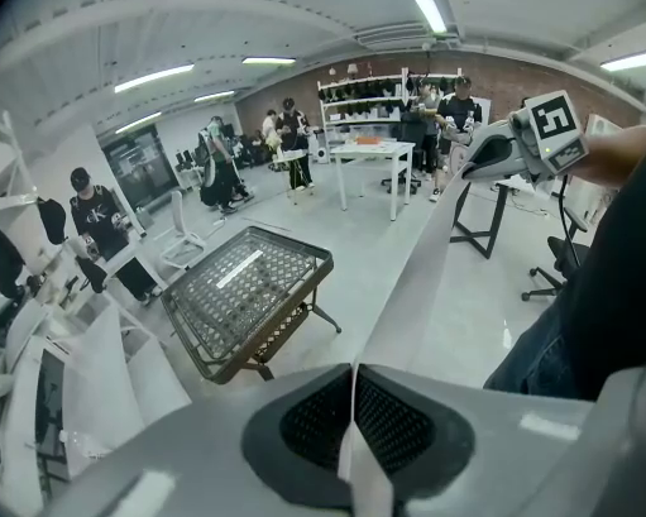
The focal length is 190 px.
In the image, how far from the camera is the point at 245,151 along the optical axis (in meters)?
4.841

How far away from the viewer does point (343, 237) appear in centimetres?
194.9

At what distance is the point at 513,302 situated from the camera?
101.4 cm

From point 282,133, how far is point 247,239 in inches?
87.00

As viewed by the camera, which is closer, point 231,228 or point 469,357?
point 469,357

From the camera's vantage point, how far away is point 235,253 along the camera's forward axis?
93.4 centimetres

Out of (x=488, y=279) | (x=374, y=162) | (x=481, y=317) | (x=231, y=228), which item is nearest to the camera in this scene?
(x=481, y=317)

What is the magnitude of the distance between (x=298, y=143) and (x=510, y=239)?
9.804ft

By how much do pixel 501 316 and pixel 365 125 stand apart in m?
3.895

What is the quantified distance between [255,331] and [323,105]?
14.923 feet

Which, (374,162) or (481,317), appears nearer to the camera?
(481,317)

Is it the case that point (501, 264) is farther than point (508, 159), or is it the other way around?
point (501, 264)

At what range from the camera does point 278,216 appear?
2.535 meters

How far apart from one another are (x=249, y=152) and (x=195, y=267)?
5219 millimetres

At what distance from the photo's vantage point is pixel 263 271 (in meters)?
0.795

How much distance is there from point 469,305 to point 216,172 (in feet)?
12.978

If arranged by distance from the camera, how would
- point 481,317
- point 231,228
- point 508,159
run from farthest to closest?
point 231,228, point 481,317, point 508,159

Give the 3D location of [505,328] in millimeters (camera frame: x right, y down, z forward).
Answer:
(1230, 473, 915)

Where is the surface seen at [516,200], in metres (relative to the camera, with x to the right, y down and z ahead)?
(2.900, -0.944, 2.003)

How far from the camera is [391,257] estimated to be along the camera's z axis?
1.615 meters

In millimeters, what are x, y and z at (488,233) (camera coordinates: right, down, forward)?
(1668, -280, 1522)

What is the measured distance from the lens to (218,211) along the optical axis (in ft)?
10.217

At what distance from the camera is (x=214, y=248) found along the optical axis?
224.2 centimetres
